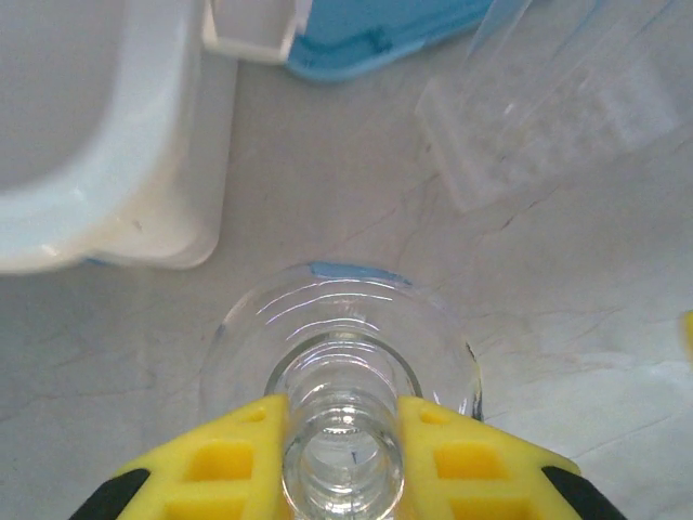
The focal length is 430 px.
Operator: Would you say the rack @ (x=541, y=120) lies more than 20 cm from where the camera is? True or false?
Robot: True
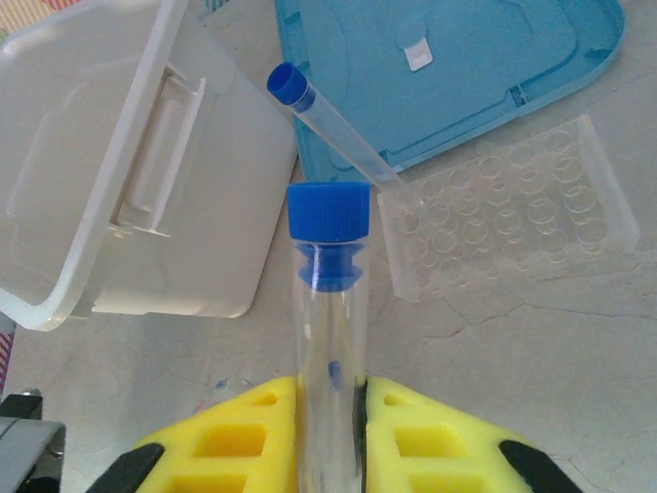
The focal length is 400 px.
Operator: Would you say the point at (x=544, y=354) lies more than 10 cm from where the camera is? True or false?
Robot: True
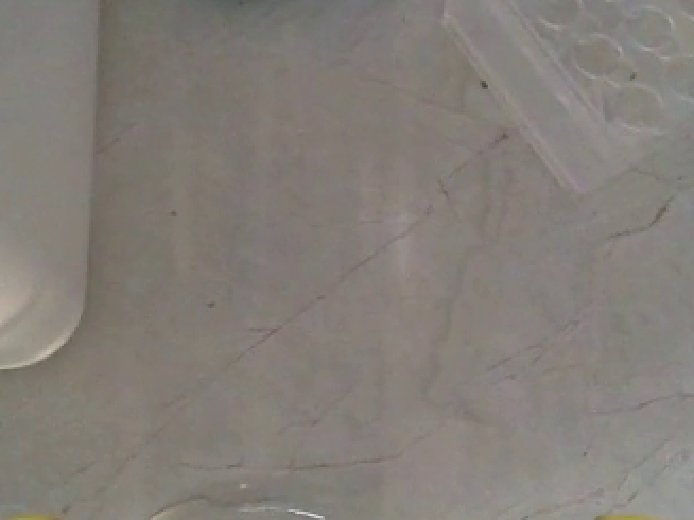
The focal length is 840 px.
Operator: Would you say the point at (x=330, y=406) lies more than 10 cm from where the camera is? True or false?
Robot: True
